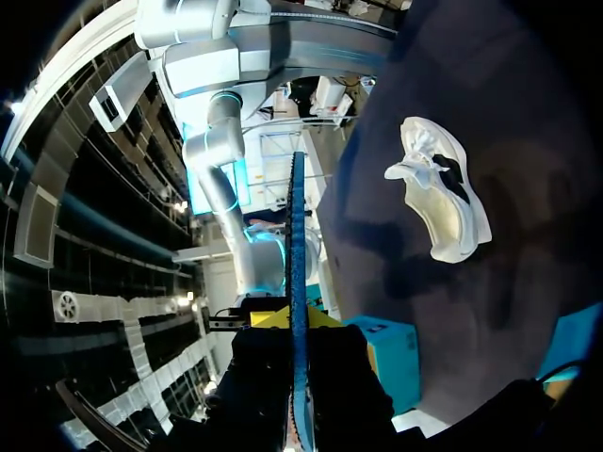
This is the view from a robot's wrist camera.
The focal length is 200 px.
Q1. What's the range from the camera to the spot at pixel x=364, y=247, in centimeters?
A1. 70.4 cm.

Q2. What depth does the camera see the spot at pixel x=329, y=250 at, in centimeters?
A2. 111.7 cm.

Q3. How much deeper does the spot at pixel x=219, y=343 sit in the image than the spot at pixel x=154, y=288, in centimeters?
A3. 99.4 cm.

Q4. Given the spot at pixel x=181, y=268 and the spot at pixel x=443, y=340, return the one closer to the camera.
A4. The spot at pixel x=443, y=340.

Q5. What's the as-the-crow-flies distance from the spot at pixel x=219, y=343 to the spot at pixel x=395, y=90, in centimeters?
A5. 736.6 cm.

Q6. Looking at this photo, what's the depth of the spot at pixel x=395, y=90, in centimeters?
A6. 36.3 cm.

